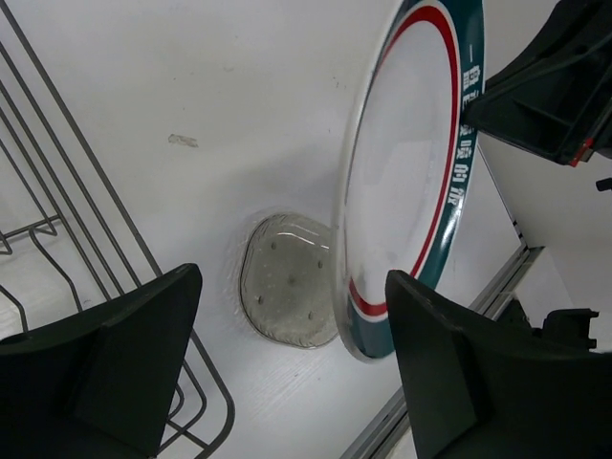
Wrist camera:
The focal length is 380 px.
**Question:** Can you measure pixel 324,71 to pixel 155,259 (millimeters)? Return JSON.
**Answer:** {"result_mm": 353}

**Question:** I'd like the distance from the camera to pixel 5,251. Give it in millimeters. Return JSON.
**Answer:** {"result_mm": 286}

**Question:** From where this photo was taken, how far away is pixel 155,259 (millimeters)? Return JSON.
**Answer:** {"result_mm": 348}

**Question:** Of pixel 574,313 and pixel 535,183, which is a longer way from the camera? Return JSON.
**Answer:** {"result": "pixel 535,183"}

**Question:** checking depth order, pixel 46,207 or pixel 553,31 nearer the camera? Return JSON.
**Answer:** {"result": "pixel 553,31"}

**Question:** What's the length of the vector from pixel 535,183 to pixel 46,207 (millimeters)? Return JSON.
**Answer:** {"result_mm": 812}

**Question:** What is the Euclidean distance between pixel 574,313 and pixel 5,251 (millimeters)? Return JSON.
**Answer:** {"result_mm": 656}

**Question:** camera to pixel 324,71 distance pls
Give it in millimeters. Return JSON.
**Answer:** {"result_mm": 529}

